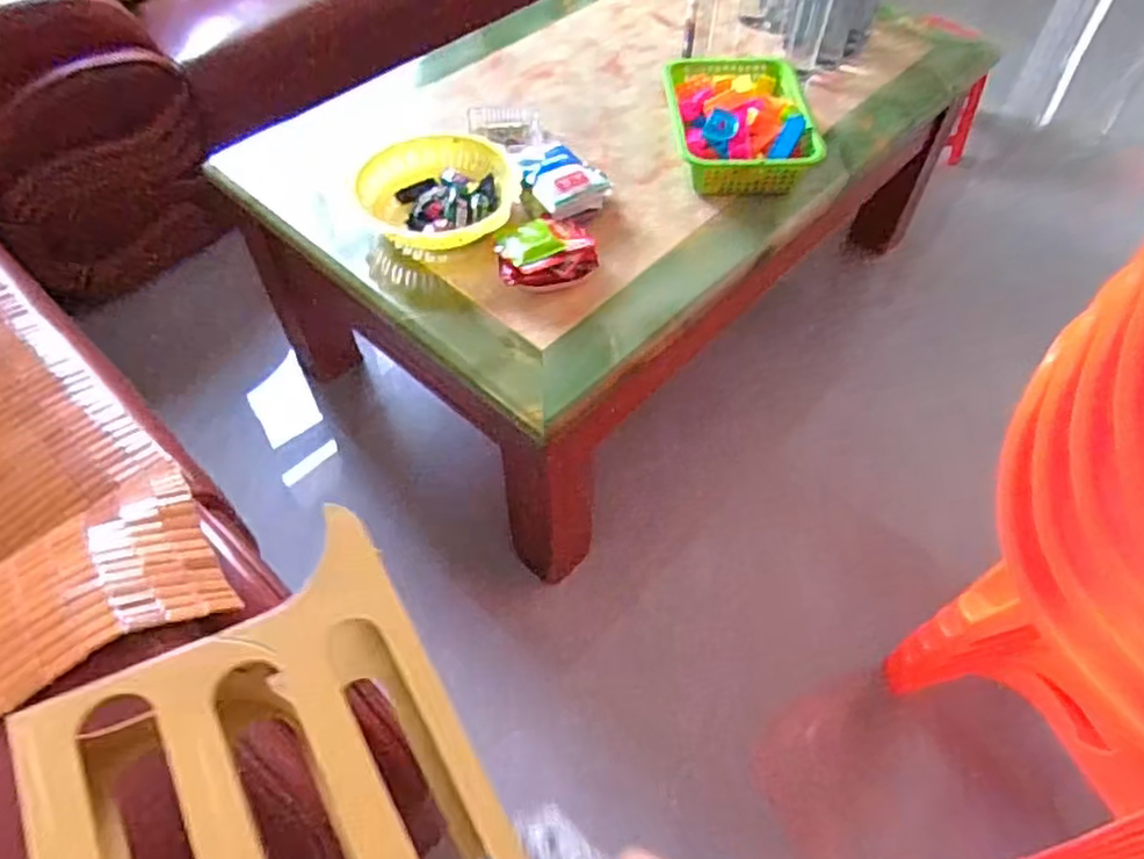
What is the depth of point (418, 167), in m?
1.125
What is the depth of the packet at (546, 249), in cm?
107.7
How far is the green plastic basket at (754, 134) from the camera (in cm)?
123.9
